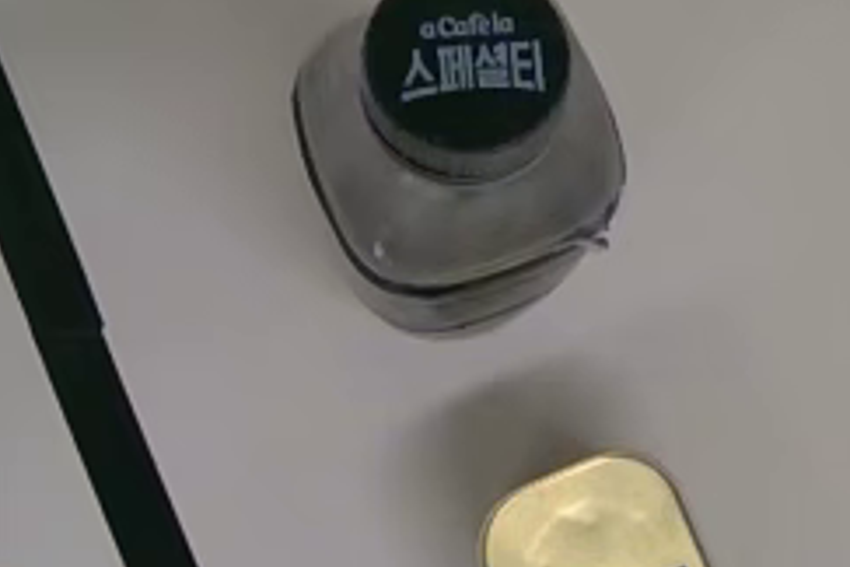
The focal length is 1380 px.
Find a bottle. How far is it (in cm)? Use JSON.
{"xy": [452, 113], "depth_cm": 25.4}
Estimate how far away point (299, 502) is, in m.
0.40
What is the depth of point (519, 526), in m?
0.36
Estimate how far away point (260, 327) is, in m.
0.41
